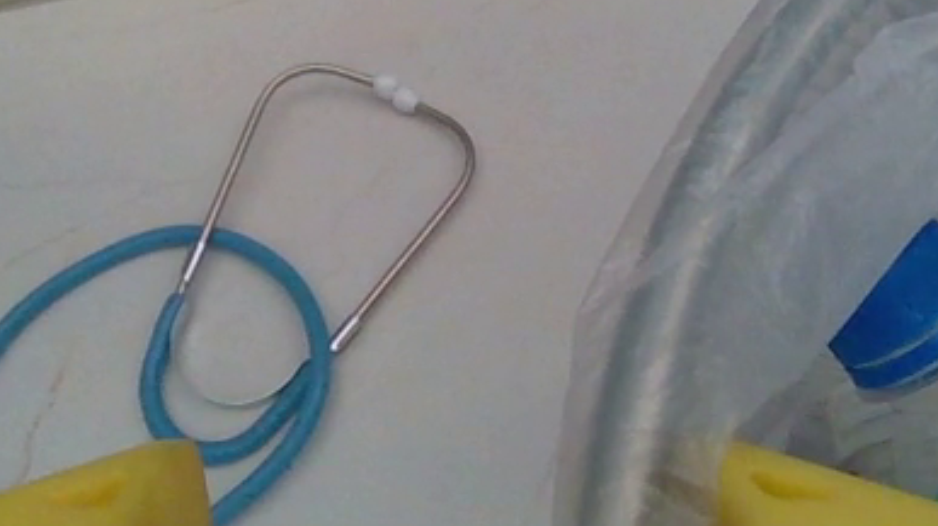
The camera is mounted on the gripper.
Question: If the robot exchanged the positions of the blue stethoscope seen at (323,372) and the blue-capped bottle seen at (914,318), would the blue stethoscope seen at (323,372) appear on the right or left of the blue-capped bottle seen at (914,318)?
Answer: Right.

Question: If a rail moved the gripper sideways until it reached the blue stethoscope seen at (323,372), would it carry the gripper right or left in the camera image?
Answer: Left.

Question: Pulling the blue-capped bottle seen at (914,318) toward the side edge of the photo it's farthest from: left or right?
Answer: Left.

